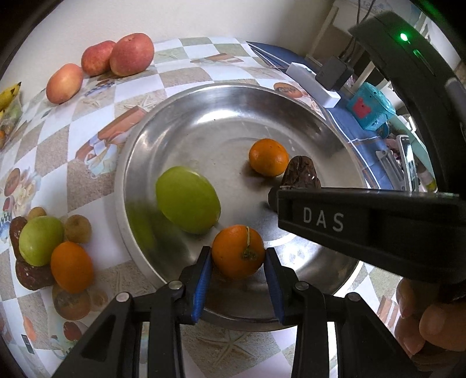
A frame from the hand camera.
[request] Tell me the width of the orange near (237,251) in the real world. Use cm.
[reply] 3 centimeters
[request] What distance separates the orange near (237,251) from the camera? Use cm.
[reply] 10 centimeters
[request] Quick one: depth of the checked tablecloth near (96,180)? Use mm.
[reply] 130 millimeters
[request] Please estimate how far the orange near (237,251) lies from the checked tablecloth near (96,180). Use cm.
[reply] 14 centimeters
